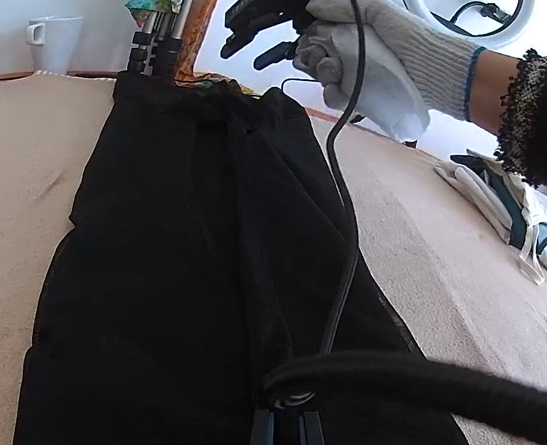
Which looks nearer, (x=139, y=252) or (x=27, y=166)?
(x=139, y=252)

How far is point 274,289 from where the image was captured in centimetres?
18.9

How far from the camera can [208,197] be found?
257mm

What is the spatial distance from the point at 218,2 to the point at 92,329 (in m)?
0.569

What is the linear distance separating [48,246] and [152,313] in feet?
0.265

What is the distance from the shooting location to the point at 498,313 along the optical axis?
0.271 meters

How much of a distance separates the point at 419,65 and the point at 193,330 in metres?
0.234

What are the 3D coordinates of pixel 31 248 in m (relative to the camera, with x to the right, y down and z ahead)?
(-0.130, 0.007, 0.180)

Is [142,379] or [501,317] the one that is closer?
[142,379]

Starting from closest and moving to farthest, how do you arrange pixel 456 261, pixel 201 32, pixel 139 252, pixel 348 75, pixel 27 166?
pixel 139 252 < pixel 27 166 < pixel 348 75 < pixel 456 261 < pixel 201 32

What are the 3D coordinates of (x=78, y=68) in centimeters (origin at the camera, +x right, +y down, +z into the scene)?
(-32.3, -28.1, 56.4)

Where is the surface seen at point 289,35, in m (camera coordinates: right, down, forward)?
(0.025, -0.320, 0.600)

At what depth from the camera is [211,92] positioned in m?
0.479

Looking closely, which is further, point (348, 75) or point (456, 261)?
point (456, 261)

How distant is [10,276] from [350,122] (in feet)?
2.084

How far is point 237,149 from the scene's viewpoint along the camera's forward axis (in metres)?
0.330

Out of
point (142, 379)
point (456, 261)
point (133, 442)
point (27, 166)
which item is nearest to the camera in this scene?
point (133, 442)

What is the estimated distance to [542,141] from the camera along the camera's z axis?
0.647ft

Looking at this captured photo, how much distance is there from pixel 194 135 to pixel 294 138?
0.114 m

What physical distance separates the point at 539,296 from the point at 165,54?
0.585m

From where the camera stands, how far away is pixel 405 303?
0.776 ft

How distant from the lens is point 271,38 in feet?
1.960

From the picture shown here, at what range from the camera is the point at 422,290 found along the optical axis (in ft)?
0.842
